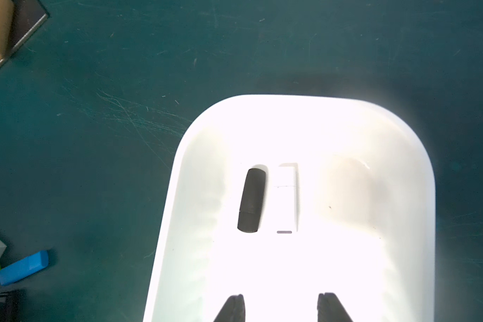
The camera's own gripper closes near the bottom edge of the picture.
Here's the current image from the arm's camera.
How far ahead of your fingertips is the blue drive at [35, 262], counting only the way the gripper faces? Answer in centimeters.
Around 11.4 centimeters forward.

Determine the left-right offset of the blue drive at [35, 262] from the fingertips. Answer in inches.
Just about 9.6 inches left.

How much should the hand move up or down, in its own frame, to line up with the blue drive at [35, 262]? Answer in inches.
It's 3.5 inches down.

